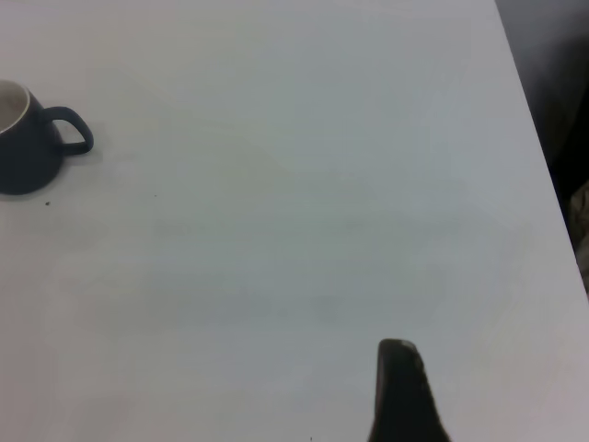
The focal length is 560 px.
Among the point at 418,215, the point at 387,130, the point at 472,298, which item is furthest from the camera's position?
the point at 387,130

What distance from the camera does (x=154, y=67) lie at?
0.675 meters

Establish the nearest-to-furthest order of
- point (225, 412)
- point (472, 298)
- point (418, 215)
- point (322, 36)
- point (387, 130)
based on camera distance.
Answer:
point (225, 412) → point (472, 298) → point (418, 215) → point (387, 130) → point (322, 36)

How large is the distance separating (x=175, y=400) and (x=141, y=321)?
0.079m

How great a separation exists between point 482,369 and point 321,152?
26.9cm

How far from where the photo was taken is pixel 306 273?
524 mm

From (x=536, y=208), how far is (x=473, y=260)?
0.091 metres

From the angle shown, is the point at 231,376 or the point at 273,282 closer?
the point at 231,376

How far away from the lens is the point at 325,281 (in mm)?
520

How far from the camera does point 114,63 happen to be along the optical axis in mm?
679

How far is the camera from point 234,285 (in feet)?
1.702

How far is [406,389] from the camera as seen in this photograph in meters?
0.101

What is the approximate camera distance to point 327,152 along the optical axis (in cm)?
60.1

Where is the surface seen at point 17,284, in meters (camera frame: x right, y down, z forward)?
(-0.252, 0.054, 0.525)

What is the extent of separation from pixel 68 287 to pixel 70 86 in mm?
267

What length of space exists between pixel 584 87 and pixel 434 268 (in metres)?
0.583

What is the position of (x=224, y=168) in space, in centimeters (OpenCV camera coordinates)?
(-6.9, -6.1, 59.2)

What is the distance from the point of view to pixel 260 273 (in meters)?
0.526

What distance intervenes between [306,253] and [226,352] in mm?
119

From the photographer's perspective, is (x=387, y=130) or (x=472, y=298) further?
(x=387, y=130)

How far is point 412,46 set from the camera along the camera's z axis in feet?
2.246

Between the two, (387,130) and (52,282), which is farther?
(387,130)

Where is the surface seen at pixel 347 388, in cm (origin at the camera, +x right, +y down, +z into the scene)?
(4.8, 13.5, 46.7)
